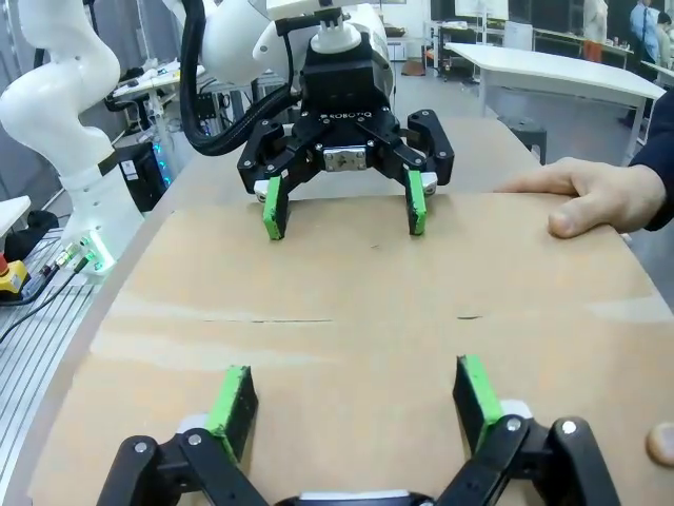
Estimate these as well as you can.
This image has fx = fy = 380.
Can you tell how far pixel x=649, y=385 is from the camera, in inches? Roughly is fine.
5 inches
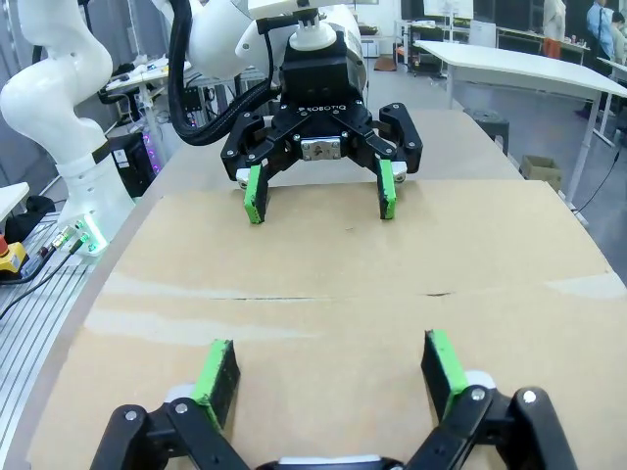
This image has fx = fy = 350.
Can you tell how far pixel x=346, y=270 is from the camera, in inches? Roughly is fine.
8 inches
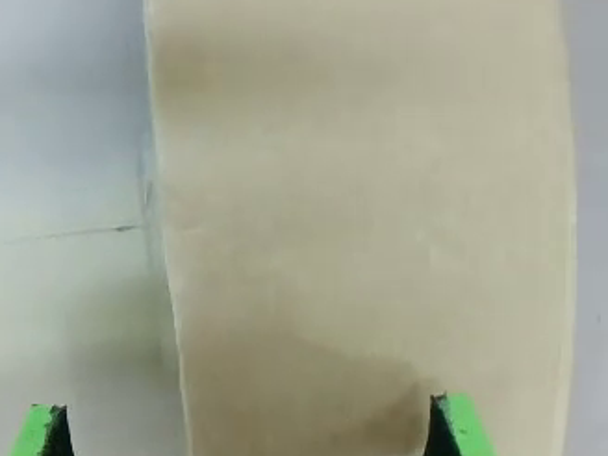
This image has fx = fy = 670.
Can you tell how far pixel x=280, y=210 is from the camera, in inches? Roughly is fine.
5 inches
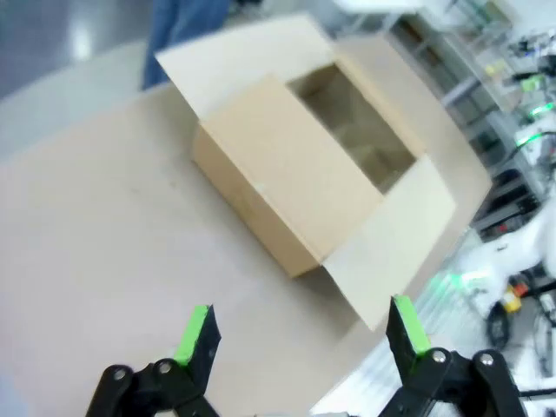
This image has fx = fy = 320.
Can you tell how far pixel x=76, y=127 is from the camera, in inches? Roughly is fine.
17 inches
